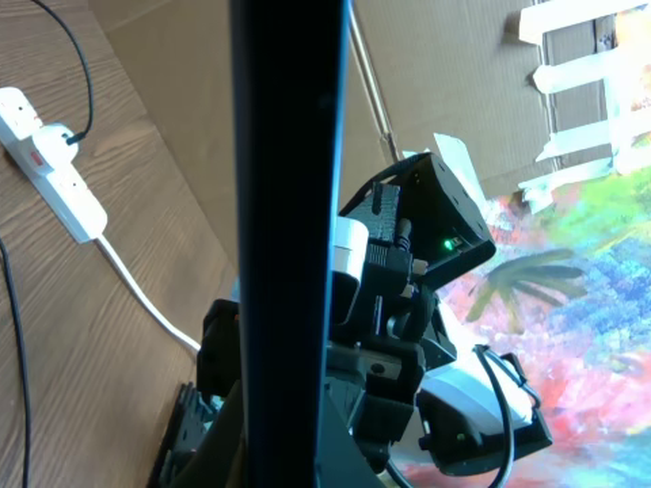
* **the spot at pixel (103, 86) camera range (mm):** 735
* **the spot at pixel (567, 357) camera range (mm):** 1231
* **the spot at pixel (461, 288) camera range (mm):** 1114
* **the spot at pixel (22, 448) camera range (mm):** 398
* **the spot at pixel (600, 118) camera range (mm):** 909
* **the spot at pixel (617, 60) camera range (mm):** 858
